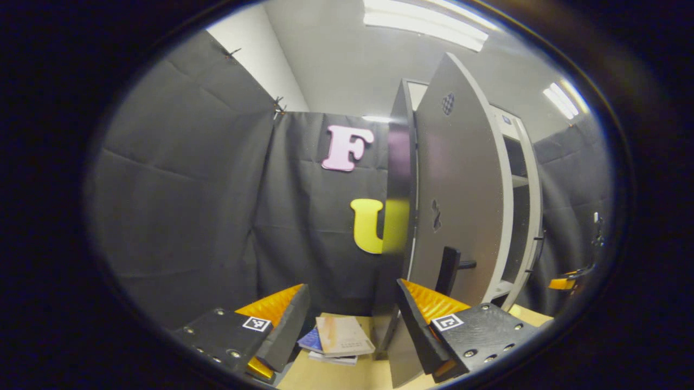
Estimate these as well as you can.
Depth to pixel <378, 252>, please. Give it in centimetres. about 83.6 centimetres
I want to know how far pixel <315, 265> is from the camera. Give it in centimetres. about 82.5 centimetres
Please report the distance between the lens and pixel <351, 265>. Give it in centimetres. about 83.6 centimetres
